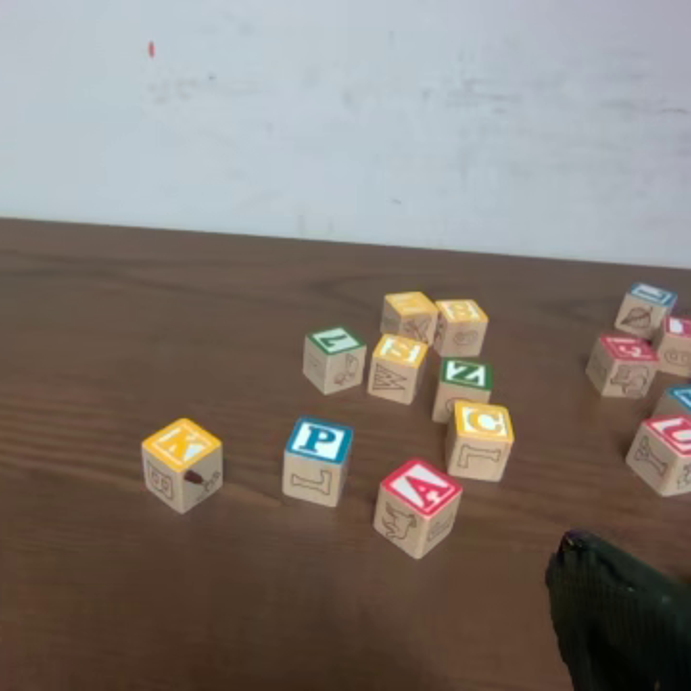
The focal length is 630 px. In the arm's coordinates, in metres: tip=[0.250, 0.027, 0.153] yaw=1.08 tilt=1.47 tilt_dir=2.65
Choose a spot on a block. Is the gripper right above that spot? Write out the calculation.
Block: pixel (419, 492)
Spot straight below the gripper: below the image
Error right in the image ≈ 0.077 m
Error up in the image ≈ 0.151 m
Image right, in the arm's axes = (cos(yaw), sin(yaw)) = (cos(1.08), sin(1.08)) = (0.471, 0.882)
Image up, in the arm's axes = (-sin(yaw), cos(yaw)) = (-0.882, 0.471)
Move = error right × image right + error up × image up = 0.077 × (0.471, 0.882) + 0.151 × (-0.882, 0.471) = (-0.097, 0.139) m
Target = tip + move = (0.250, 0.027) + (-0.097, 0.139) = (0.153, 0.166) m
Distance to move = √((-0.097)² + 0.139²) = 0.169 m
Lined up (within 0.02 m)? 0.169 ≥ 0.02, so no
